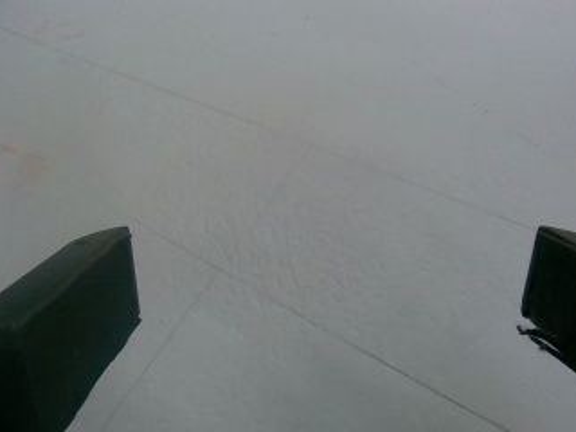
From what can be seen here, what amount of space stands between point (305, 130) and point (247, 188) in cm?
5.3

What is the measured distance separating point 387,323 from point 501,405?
0.177 feet

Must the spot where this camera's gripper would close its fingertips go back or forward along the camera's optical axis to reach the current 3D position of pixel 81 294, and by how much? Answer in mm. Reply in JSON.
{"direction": "back", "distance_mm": 43}

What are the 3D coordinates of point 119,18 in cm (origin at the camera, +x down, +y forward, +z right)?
(-17.0, 33.6, -14.5)

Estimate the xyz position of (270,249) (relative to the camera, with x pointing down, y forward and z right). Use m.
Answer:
(0.017, 0.203, -0.009)

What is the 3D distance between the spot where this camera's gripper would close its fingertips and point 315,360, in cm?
8.3

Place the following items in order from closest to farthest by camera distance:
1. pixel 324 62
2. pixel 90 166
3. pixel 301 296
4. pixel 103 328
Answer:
pixel 103 328, pixel 301 296, pixel 90 166, pixel 324 62

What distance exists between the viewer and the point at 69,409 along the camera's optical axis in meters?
0.067

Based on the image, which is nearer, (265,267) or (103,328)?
(103,328)

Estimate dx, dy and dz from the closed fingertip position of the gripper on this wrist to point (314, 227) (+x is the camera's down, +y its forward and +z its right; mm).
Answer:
(0, 95, 4)

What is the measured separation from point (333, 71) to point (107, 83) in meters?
0.168

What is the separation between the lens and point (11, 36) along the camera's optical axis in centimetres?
34.1

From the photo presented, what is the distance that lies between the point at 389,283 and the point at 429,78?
147mm

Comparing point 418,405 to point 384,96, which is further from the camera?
point 384,96

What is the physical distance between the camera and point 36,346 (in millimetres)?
59

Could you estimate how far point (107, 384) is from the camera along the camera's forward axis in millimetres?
178

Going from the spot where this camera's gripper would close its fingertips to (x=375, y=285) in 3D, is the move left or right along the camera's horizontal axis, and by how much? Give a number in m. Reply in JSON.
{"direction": "right", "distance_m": 0.032}

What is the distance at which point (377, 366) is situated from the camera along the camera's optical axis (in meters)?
0.169

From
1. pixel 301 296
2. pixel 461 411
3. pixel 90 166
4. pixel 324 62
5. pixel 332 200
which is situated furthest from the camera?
pixel 324 62

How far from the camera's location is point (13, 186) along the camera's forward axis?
9.77 inches

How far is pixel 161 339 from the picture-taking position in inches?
7.32

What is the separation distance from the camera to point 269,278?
7.69 inches

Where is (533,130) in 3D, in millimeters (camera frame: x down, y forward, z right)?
(-50, 224, 143)

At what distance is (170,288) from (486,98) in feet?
0.716

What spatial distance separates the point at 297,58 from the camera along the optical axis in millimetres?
280

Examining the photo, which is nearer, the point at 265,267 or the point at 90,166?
the point at 265,267

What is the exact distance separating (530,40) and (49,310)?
0.317 metres
